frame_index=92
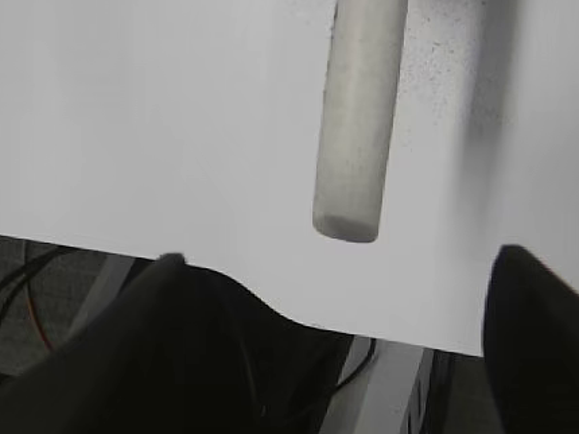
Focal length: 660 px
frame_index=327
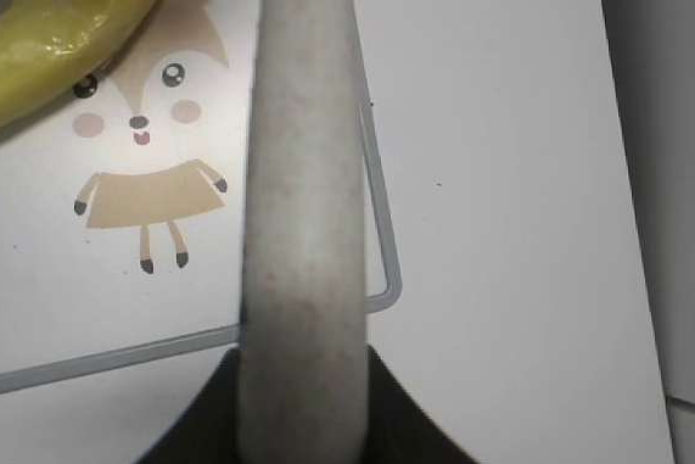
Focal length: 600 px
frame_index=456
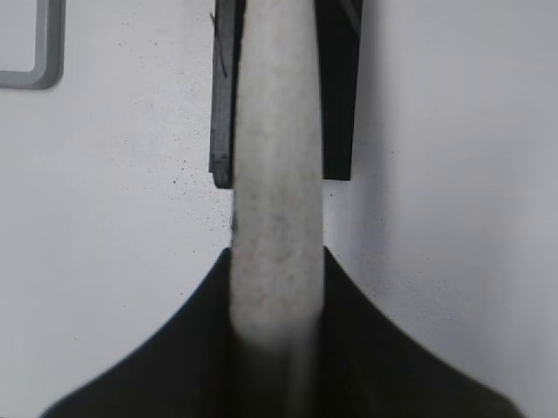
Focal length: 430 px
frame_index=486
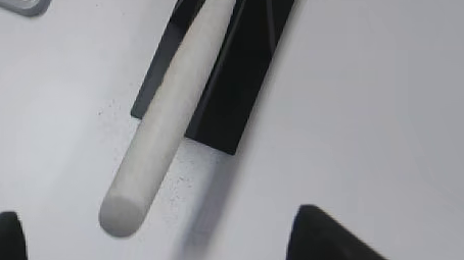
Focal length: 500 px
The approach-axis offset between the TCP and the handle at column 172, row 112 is 9.1 centimeters.
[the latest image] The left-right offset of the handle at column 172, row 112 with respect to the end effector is 0.7 centimeters right.
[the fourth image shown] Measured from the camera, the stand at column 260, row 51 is 34.9 centimeters away.
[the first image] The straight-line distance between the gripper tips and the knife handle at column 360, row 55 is 6.6 centimeters.
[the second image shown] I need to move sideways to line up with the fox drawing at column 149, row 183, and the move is 6.6 centimeters left.
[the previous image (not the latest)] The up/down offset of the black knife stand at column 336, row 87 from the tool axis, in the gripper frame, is 3.0 centimeters up.
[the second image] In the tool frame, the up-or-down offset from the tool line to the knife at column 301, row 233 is 4.4 centimeters up.
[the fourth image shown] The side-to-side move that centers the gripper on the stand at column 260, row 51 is 7.5 centimeters right.
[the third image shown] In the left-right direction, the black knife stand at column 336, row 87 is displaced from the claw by 3.4 centimeters right.
